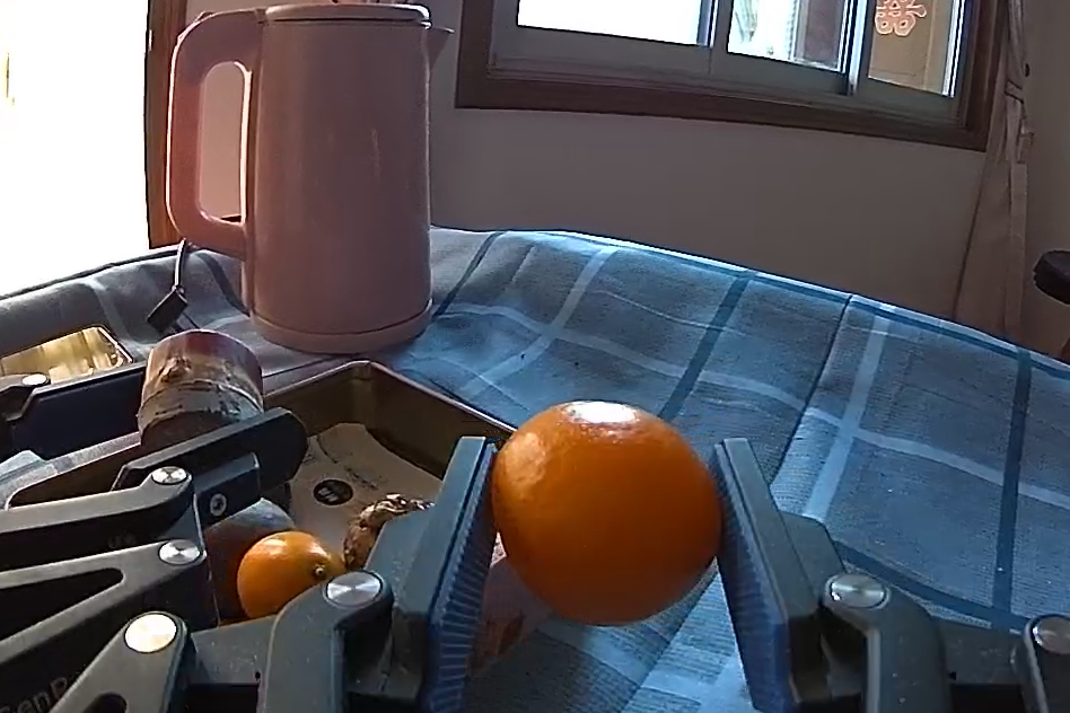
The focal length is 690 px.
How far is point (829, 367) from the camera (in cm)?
41.2
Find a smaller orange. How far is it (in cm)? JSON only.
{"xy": [292, 562], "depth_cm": 17.4}
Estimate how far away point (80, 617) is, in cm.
6.7
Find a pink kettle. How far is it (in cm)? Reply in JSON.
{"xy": [330, 236], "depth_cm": 42.4}
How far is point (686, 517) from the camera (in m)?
0.098
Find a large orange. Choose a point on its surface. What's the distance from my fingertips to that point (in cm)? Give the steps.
Where the fingertips would meet: at (603, 468), depth ≈ 12.9 cm
Large orange: at (605, 511), depth ≈ 9.6 cm
Ahead = object depth - fingertip depth = 9.6 - 12.9 = -3.3 cm
Right of the fingertips ≈ 0.0 cm
Down from the fingertips ≈ -0.3 cm
Straight-line distance = sqrt(ahead^2 + right^2 + down^2) = sqrt((-3.3)^2 + 0.0^2 + (-0.3)^2) = 3.3 cm
